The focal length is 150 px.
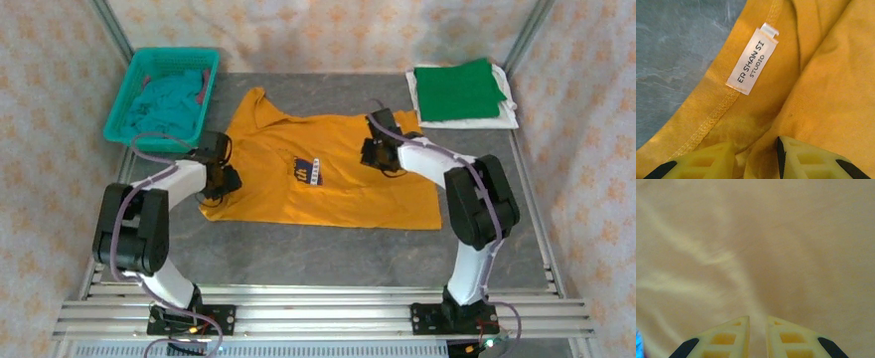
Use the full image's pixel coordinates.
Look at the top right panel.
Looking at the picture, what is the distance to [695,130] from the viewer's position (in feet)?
0.317

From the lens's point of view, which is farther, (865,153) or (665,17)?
(865,153)

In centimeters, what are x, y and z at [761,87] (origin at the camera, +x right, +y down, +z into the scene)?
(0.5, -0.1, 10.0)

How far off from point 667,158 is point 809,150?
0.090 metres

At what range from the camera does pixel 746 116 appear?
0.328ft

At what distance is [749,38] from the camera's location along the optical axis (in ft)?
0.310

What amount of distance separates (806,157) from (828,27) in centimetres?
8.5

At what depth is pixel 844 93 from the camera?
10.1 cm

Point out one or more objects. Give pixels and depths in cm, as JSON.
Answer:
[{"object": "mustard-orange t-shirt", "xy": [830, 93], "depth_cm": 10.0}, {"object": "white sewn-in tag", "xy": [752, 61], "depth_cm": 9.7}]

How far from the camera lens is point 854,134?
0.108 m

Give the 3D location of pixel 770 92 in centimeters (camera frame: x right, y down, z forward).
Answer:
(1.1, 0.2, 10.1)

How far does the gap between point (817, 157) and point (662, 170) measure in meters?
0.066

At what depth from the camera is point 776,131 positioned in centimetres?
9.4

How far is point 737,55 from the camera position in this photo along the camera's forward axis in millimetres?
95

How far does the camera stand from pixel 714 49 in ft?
0.307

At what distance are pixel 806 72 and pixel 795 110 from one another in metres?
0.026
